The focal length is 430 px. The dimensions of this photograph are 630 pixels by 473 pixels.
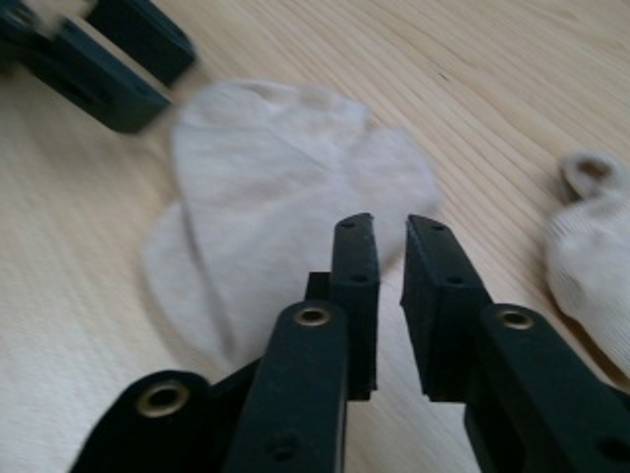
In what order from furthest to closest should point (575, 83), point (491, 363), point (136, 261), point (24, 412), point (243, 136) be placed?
point (575, 83) → point (243, 136) → point (136, 261) → point (24, 412) → point (491, 363)

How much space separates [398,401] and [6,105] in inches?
7.49

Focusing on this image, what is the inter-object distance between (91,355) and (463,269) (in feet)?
0.366

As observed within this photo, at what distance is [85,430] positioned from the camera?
0.398ft

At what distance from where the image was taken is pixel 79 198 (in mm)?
161

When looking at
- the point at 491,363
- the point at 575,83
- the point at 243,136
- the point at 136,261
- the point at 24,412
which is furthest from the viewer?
the point at 575,83

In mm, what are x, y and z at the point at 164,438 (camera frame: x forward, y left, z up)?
(53, 18, -25)

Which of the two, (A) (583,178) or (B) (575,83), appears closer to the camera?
(A) (583,178)

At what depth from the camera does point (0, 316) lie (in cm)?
13.7

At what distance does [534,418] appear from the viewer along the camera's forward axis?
0.162 ft

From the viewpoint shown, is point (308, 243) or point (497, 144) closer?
point (308, 243)

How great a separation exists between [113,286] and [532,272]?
145 mm

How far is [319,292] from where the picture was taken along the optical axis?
0.275 feet

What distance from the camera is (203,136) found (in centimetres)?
17.1

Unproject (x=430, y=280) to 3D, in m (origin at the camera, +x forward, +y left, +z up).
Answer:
(0.076, -0.021, -0.008)

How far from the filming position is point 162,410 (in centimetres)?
5.9

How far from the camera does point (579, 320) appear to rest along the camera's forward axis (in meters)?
0.129

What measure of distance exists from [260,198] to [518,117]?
13.3cm

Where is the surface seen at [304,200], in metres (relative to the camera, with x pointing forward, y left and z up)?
(0.141, 0.003, 0.012)

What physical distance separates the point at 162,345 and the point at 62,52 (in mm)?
97

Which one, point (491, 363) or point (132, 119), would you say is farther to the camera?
point (132, 119)

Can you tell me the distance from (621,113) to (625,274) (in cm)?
11.8

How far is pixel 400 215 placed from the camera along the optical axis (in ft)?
0.460
